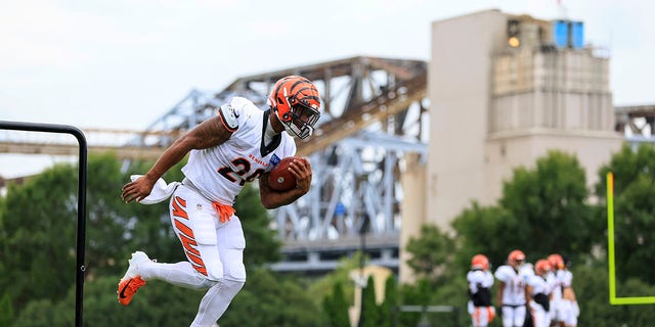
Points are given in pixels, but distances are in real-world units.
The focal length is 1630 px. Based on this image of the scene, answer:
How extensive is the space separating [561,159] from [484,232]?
4920 millimetres

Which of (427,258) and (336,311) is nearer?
(336,311)

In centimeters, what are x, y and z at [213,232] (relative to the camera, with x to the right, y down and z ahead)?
(-92, 56, 1313)

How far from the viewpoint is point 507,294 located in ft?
95.2

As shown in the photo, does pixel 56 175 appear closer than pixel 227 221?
No

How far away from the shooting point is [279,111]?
12875 mm

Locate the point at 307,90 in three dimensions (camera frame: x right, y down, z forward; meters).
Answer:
(-0.16, -0.58, 12.94)

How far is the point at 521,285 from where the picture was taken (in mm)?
28703

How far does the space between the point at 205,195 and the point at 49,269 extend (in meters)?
50.8

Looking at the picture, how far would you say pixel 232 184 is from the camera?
13.3 m

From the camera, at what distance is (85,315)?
56562mm

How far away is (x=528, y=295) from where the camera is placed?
27.9m

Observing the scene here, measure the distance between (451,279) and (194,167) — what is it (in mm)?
56973

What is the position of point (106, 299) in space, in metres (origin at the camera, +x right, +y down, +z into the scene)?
(-7.61, 4.71, 56.34)

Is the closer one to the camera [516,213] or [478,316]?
[478,316]

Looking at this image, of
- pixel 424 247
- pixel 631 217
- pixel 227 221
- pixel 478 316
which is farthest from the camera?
pixel 424 247

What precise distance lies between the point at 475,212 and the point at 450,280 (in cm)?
522

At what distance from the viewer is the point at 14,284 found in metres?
62.1

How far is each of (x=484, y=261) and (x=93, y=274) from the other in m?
38.7

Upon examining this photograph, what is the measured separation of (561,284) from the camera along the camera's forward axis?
98.4ft

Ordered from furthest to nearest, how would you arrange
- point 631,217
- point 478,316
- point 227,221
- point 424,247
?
point 424,247 > point 631,217 > point 478,316 > point 227,221

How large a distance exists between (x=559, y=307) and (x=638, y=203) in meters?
30.8

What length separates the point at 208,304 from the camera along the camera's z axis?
523 inches
